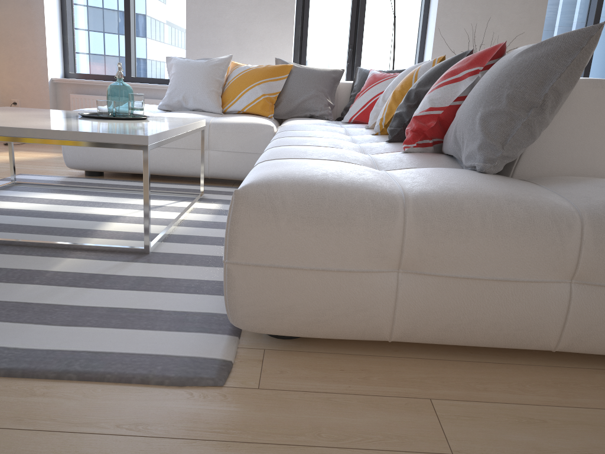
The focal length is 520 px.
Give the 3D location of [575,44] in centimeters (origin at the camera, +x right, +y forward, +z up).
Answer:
(73, 140, 49)

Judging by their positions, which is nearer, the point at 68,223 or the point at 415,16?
the point at 68,223

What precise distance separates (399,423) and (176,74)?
11.2ft

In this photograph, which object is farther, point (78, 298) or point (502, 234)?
point (78, 298)

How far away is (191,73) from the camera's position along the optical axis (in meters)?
3.85

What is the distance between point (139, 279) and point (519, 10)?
4.54 metres

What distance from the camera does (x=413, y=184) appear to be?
1.32 m

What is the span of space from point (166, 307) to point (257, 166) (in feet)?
1.60

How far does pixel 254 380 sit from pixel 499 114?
1.00 m

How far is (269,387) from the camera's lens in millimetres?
1146

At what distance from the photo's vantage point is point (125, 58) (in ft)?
17.2

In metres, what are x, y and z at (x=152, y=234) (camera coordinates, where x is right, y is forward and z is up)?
(-0.63, 2.19, -0.03)

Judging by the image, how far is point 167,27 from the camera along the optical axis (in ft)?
17.4

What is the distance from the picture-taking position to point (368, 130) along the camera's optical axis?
298cm

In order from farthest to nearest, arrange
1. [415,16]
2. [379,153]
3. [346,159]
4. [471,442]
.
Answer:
1. [415,16]
2. [379,153]
3. [346,159]
4. [471,442]

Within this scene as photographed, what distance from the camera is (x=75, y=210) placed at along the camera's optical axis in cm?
249

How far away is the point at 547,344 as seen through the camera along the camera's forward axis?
1.29 metres

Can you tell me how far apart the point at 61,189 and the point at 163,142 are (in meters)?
1.22

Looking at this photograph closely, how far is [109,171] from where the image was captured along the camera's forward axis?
3388mm

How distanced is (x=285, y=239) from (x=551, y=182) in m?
0.79

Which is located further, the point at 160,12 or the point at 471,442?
the point at 160,12

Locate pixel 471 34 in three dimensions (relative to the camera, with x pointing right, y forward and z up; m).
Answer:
(1.57, 4.85, 1.78)

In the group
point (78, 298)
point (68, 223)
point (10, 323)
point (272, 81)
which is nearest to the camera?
point (10, 323)
